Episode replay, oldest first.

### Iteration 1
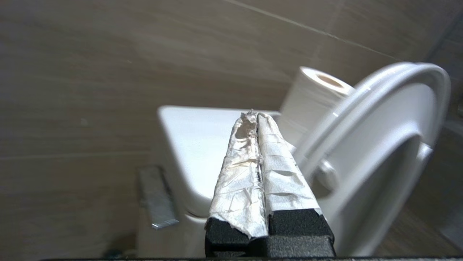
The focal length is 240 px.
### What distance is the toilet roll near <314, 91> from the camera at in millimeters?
Approx. 328 mm.

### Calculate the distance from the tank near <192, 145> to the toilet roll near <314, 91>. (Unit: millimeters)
Approx. 186 mm.

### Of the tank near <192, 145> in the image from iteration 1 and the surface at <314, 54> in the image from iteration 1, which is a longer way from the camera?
The surface at <314, 54> in the image from iteration 1.


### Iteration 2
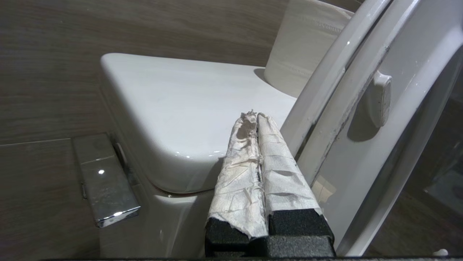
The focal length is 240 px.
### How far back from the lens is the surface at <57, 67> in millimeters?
Approx. 306 mm.


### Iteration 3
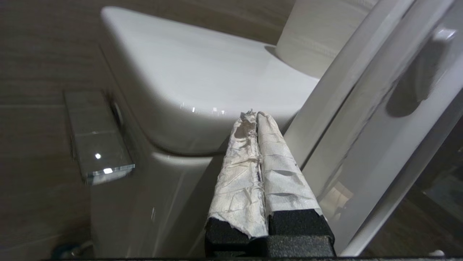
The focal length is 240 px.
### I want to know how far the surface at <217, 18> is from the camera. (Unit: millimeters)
Approx. 411 mm.

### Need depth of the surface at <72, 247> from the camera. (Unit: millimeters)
Approx. 517 mm.

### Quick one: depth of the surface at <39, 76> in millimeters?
Approx. 308 mm.

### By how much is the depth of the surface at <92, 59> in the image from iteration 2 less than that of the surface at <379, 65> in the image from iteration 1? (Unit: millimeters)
405 mm.

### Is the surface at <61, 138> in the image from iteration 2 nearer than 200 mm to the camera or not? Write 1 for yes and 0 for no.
0

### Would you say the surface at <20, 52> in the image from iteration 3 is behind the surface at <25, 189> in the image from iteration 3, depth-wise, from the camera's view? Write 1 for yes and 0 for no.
0

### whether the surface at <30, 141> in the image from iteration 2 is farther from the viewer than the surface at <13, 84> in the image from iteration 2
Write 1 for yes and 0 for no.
1

